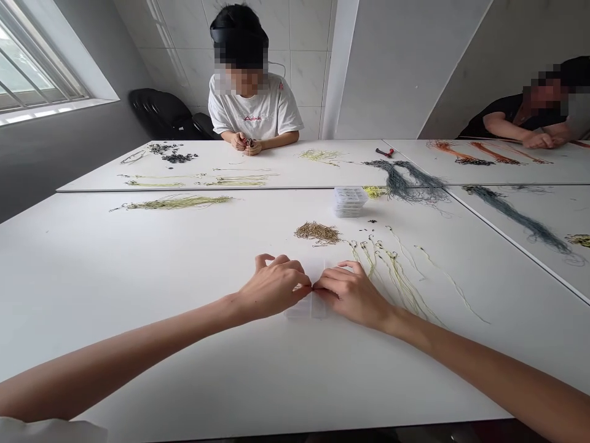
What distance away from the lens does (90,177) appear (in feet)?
2.200

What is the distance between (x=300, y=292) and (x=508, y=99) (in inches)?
68.05

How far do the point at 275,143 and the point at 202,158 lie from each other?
0.328m

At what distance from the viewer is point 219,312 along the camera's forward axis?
0.231 meters

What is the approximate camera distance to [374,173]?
0.687 metres

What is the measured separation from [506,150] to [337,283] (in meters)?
1.267

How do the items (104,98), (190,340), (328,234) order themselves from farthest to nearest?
(104,98) > (328,234) > (190,340)

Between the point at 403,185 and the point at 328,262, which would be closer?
the point at 328,262

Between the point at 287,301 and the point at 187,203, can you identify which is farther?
the point at 187,203

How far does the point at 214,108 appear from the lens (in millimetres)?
888

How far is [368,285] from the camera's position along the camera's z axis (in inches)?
11.17

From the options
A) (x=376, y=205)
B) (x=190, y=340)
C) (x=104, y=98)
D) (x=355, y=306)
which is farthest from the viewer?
(x=104, y=98)

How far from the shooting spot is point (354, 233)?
0.458 m

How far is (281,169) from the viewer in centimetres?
72.6

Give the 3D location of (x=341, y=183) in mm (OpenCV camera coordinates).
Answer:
(152, -163, 627)

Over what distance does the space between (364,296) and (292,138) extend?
0.974 metres

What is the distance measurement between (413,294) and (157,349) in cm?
38.1

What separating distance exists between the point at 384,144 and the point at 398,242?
785 millimetres

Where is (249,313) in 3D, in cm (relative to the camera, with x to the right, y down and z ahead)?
(-5.4, 14.6, 23.6)

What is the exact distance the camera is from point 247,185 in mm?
613

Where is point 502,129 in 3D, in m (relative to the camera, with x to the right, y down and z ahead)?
(0.990, -0.580, 0.888)

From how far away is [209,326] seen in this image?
0.740ft

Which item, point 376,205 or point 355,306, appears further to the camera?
point 376,205
